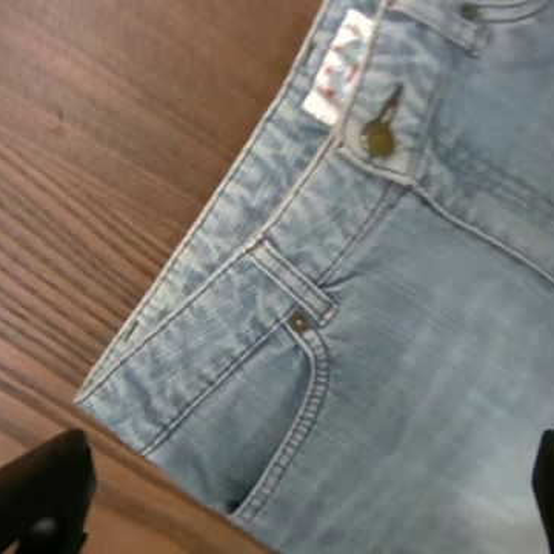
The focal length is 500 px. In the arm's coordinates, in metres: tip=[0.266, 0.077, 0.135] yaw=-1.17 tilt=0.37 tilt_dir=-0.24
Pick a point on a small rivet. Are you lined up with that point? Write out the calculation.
Small rivet: at (297, 320)
Spot straight below the gripper: (245, 298)
Error right in the image ~ 0.026 m
Error up in the image ~ -0.013 m
Image right, in the arm's axes = (cos(yaw), sin(yaw)) = (cos(-1.17), sin(-1.17)) = (0.390, -0.921)
Image up, in the arm's axes = (-sin(yaw), cos(yaw)) = (0.921, 0.390)
Move = error right * image right + error up * image up = 0.026 * (0.390, -0.921) + (-0.013) * (0.921, 0.390) = (-0.002, -0.029) m
New position = tip + move = (0.266, 0.077) + (-0.002, -0.029) = (0.264, 0.048) m
Distance to move = sqrt((-0.002)**2 + (-0.029)**2) = 0.029 m
Lined up (within 0.02 m)? 0.029 >= 0.02, so no
